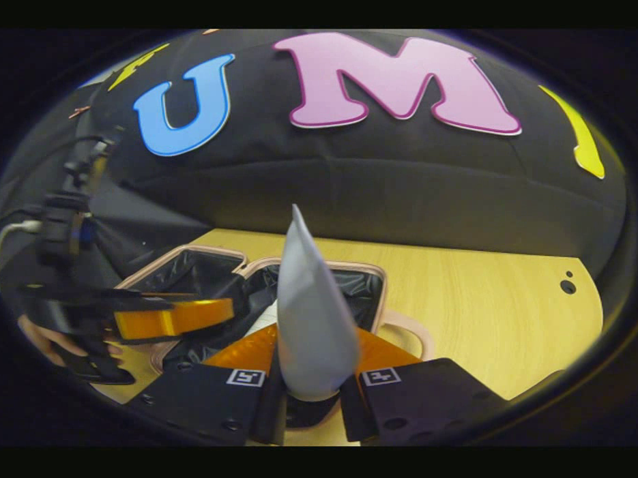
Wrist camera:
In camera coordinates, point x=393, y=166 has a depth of 11.8in.
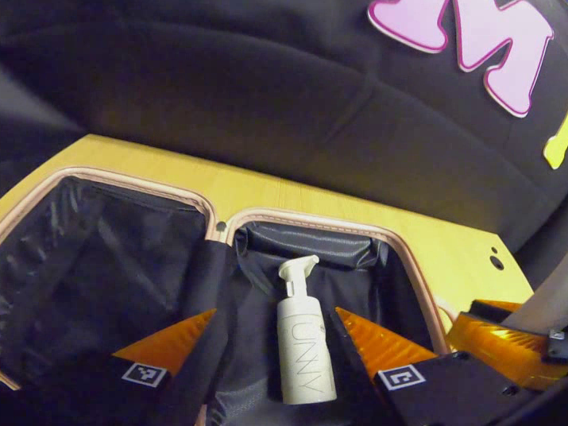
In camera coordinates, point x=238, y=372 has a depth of 7.1in.
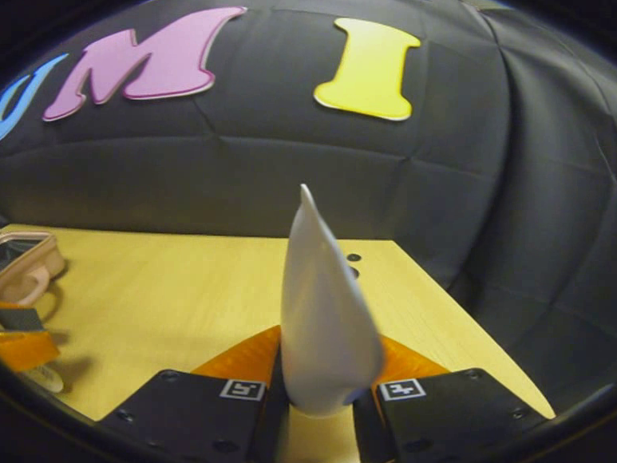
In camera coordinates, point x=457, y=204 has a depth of 17.7in.
